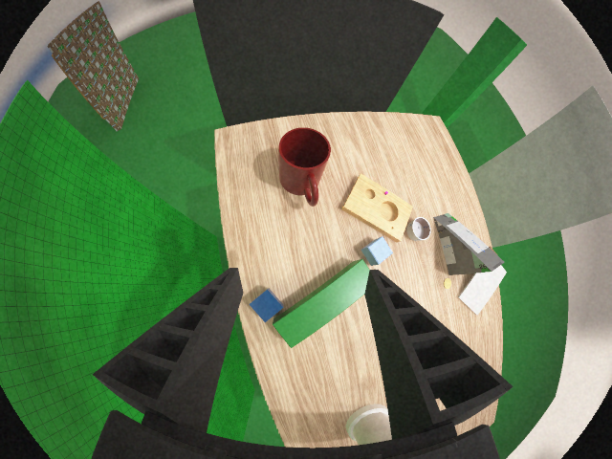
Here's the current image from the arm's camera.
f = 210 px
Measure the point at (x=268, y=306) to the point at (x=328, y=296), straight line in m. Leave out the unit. 0.09
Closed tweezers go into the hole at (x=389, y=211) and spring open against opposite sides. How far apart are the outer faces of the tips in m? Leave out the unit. 0.04
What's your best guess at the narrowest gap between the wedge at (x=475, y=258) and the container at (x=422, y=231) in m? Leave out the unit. 0.04
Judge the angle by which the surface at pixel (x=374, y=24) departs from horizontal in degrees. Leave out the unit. 90
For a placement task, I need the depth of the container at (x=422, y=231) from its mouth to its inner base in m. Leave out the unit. 0.02
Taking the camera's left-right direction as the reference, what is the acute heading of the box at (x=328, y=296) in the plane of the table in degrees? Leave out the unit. 35
